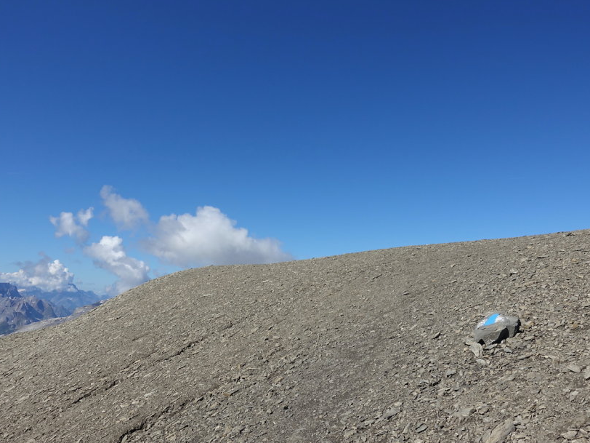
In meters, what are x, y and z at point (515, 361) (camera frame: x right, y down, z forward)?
(5.89, 3.76, 10.55)

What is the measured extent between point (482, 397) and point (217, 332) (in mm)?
11770

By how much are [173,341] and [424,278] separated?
12.2 metres

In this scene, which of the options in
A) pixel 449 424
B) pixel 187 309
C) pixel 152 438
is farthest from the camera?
pixel 187 309

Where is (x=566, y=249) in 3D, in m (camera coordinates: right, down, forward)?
(12.22, 1.27, 17.76)

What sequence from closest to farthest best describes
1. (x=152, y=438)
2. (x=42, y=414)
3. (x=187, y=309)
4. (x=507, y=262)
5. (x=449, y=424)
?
(x=449, y=424), (x=152, y=438), (x=42, y=414), (x=507, y=262), (x=187, y=309)

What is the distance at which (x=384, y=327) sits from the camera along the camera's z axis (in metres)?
15.1

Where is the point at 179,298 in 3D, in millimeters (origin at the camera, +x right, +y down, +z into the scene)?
(-6948, 4679, 23609)

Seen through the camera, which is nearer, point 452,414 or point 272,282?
point 452,414

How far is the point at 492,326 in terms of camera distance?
12.1 metres

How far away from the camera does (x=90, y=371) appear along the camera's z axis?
16359 mm

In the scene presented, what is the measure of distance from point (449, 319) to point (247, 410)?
25.1 ft

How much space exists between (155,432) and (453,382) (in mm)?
8605

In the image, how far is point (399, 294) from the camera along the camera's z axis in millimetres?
18111

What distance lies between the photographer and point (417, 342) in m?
13.2

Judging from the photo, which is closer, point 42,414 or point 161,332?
point 42,414

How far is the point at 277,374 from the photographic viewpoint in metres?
13.5

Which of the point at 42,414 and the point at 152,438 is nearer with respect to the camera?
the point at 152,438

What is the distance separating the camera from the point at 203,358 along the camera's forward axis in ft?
51.5

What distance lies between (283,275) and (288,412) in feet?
46.6

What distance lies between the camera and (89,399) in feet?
46.8

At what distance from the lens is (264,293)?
73.3 ft

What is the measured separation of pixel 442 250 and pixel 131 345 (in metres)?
17.8
